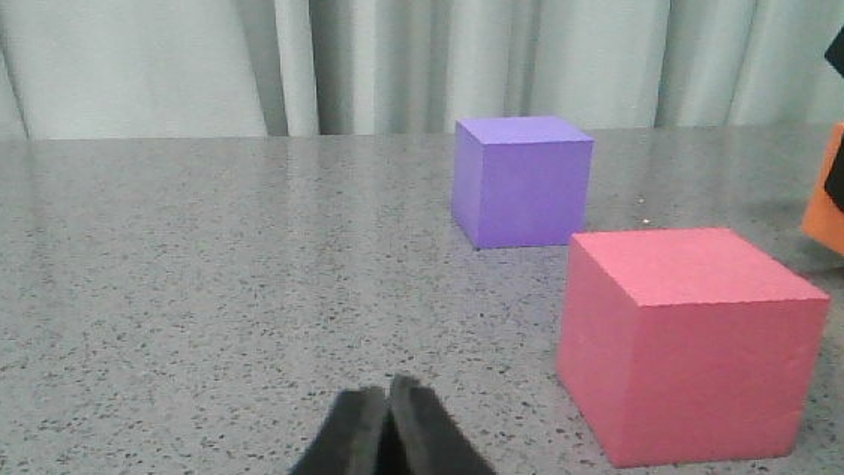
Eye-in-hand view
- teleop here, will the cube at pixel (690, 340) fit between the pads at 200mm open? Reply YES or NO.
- YES
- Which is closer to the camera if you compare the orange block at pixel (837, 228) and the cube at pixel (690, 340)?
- Closer: the cube
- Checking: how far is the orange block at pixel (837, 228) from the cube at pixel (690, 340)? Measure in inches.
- Just about 8.3in.
